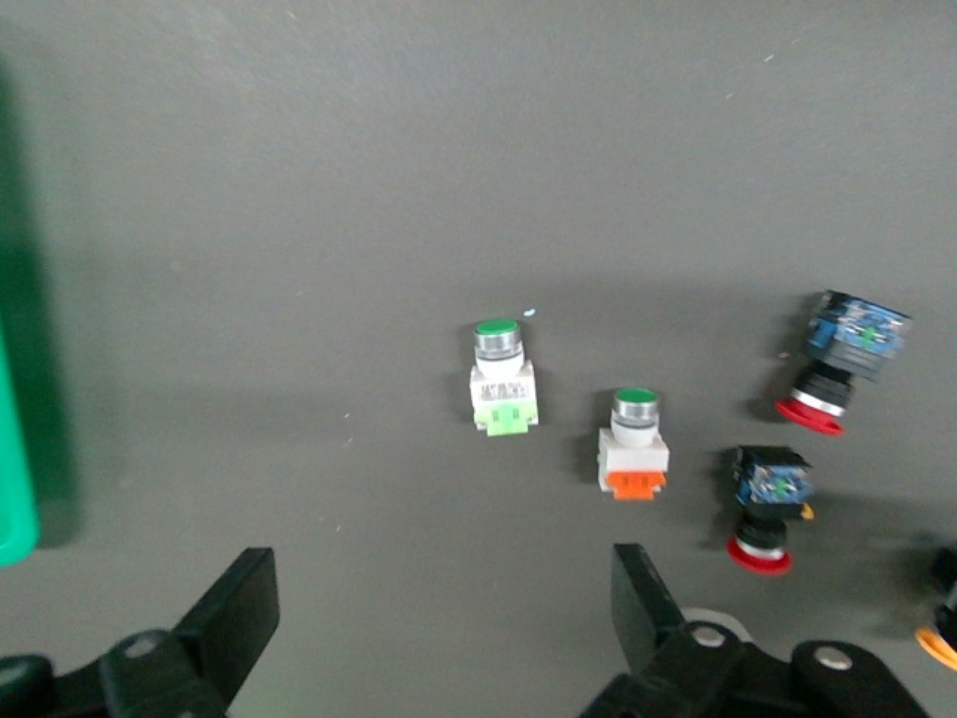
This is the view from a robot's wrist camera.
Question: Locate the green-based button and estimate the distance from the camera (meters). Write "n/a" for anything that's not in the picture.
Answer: (503, 377), 0.326 m

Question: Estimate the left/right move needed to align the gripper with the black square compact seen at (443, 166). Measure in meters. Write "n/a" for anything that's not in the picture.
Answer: n/a

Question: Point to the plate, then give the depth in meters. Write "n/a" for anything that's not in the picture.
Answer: n/a

